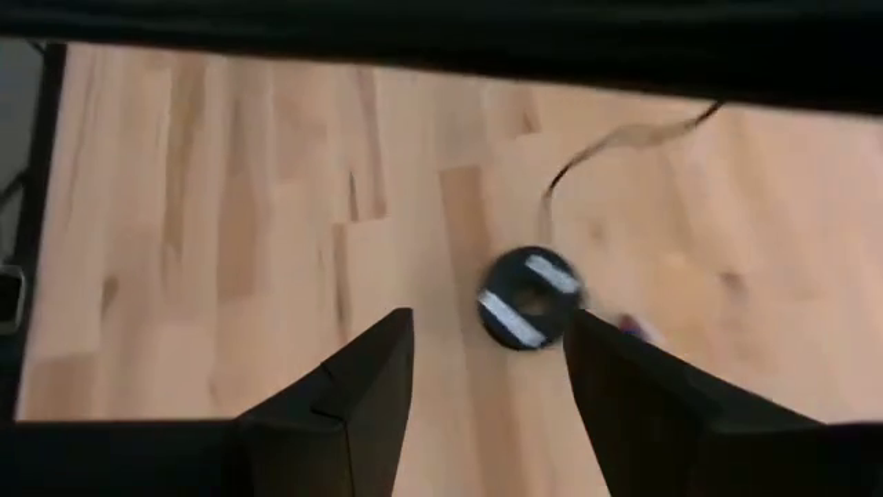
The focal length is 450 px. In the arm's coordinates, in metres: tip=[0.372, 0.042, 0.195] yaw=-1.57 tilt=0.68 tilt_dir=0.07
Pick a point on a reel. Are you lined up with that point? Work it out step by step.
Reel: pixel (531, 296)
Going straight down, the gripper lands at: (483, 372)
Offset right in the picture ≈ 0.035 m
Offset up in the picture ≈ 0.053 m
Picture right, in the arm's axes = (cos(yaw), sin(yaw)) = (cos(-1.57), sin(-1.57)) = (0.001, -1.000)
Picture up, in the arm's axes = (-sin(yaw), cos(yaw)) = (1.000, 0.001)
Move = offset right * picture right + offset up * picture up = 0.035 * (0.001, -1.000) + 0.053 * (1.000, 0.001) = (0.053, -0.035) m
Target = tip + move = (0.372, 0.042) + (0.053, -0.035) = (0.425, 0.007) m
Length of the move = sqrt(0.053^2 + (-0.035)^2) = 0.064 m
Lined up (within 0.02 m)? 0.064 >= 0.02, so no
